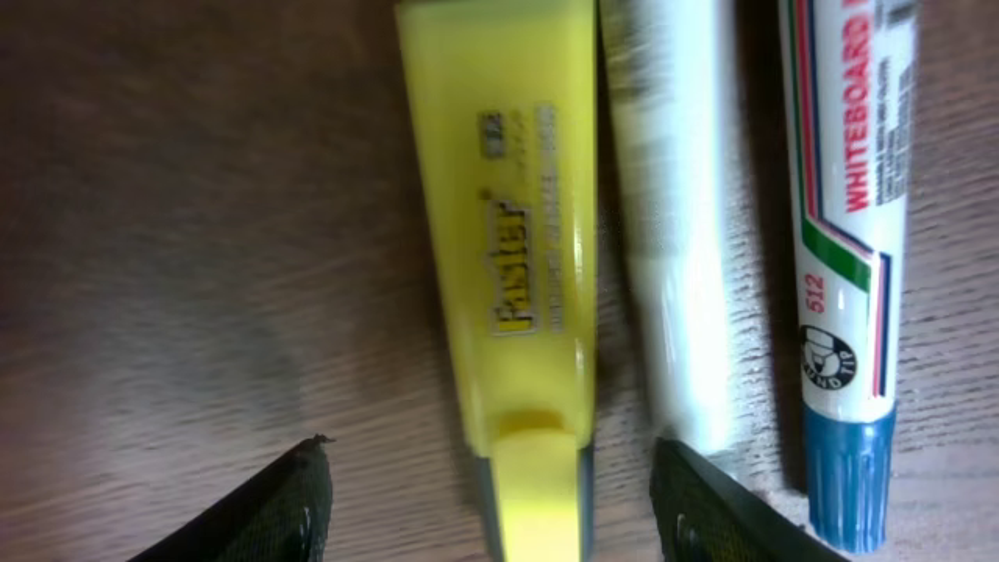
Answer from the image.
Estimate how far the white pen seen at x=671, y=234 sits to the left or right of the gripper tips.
2.7 centimeters to the right
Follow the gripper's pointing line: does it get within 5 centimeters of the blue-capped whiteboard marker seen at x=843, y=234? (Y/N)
N
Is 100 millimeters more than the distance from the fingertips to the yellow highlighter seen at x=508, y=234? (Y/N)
Y
